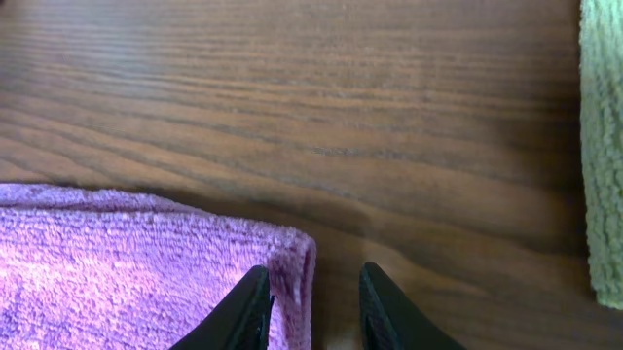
### Keeping the gripper still, would the lime-green cloth located at (600, 35) need to go left to be in line with it? Answer yes or no.
Yes.

### As seen in the frame, should the lime-green cloth located at (600, 35) be carried up or down to reach the purple cloth located at (124, 262)?
Down.

### Quick one: in the image, is the lime-green cloth located at (600, 35) right of the purple cloth located at (124, 262) or left of it?
Right.

### Picture the gripper moving 49 mm forward the way it points: would its fingertips end up short of the purple cloth located at (124, 262)? Answer yes or no.
No.

